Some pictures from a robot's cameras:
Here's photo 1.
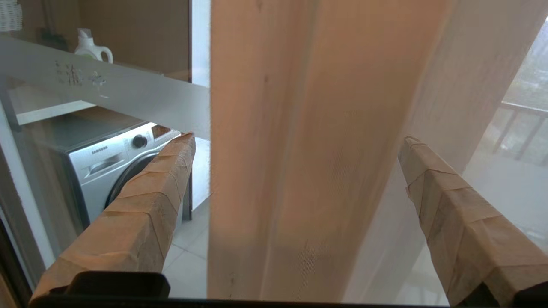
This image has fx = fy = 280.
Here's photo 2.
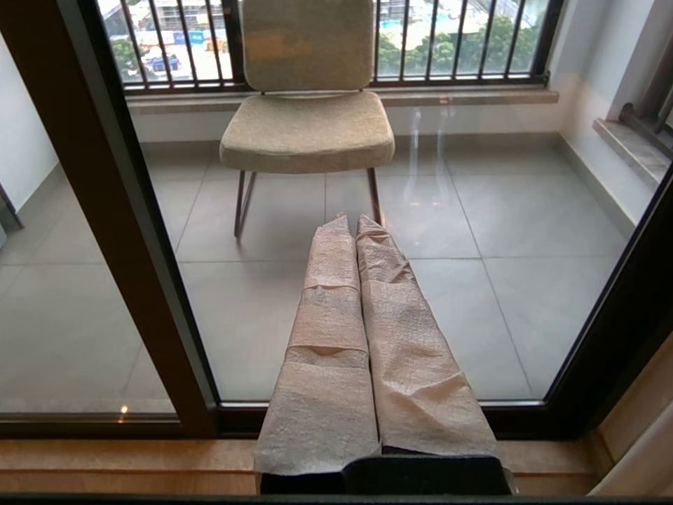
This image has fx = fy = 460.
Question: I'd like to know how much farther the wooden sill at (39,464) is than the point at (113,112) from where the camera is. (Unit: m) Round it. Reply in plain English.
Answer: That's about 0.52 m.

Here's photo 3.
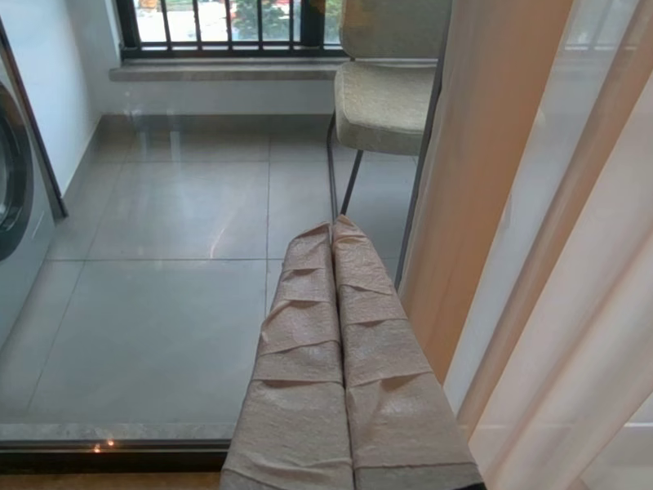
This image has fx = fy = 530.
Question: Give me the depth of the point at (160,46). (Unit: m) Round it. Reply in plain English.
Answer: It's 2.00 m away.

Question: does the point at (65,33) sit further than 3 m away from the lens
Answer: Nope

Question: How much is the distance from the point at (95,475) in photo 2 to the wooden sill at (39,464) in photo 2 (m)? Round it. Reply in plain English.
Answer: I'd say 0.16 m.

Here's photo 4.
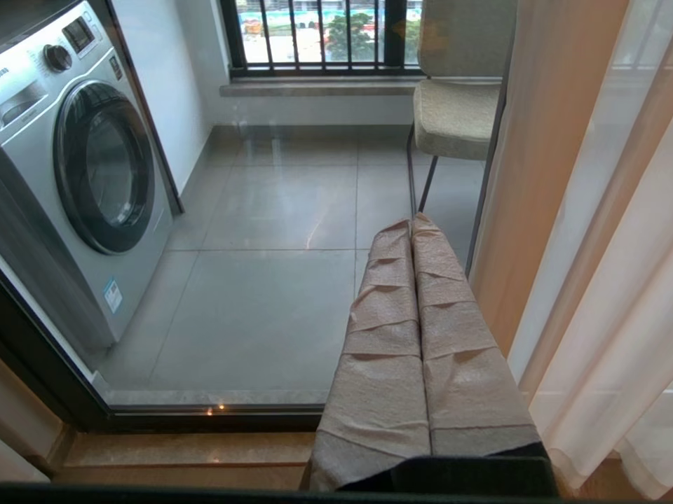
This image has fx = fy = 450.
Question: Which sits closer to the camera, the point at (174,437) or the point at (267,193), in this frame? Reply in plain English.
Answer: The closer one is the point at (174,437).

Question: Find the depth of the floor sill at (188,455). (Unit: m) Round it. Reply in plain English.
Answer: 1.19 m from the camera.

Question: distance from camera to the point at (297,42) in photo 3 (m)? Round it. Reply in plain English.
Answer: It's about 2.03 m away.

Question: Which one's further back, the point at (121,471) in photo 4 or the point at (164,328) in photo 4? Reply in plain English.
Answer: The point at (164,328) in photo 4, it's more distant.

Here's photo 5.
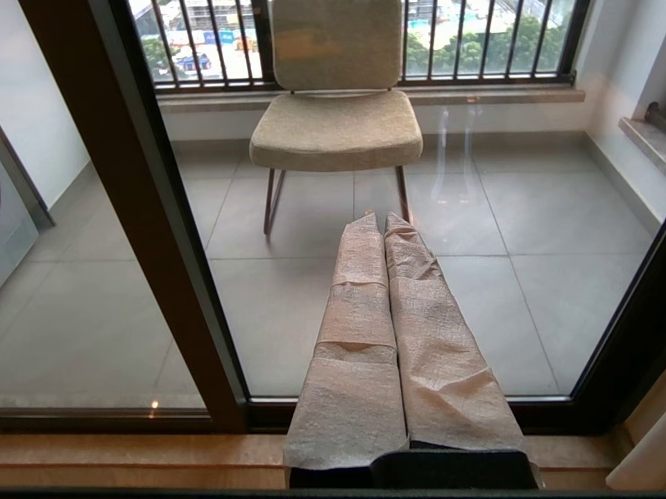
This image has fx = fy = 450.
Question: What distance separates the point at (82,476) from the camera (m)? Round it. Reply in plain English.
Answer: Roughly 1.15 m.

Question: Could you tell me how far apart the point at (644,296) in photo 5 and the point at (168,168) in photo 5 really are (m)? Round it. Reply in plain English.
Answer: Just about 0.86 m.

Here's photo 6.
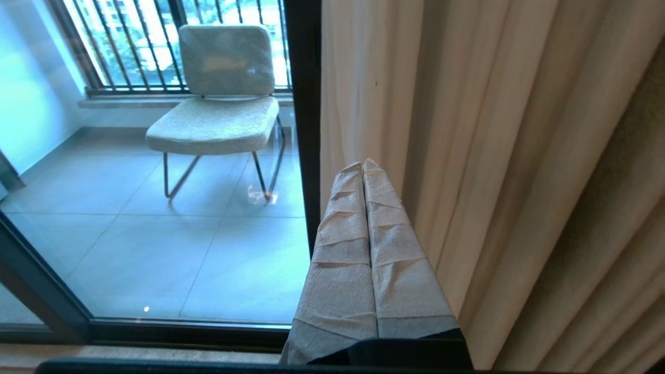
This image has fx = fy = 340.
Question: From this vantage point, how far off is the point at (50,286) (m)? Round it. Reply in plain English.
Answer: About 1.07 m from the camera.

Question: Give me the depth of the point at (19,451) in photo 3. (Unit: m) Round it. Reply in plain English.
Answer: 1.11 m.

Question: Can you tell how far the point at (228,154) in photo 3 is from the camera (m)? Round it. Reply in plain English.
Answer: It's about 2.00 m away.

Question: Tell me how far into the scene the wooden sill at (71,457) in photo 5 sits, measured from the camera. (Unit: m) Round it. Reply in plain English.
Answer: I'd estimate 1.21 m.

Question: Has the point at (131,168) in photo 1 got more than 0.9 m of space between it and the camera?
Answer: Yep

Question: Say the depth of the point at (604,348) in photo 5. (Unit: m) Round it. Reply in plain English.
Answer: Its depth is about 0.93 m.

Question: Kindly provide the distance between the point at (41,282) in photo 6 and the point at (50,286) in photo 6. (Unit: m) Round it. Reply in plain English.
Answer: 0.04 m or so.

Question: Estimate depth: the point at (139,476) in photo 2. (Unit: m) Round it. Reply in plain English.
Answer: Somewhere near 1.13 m.

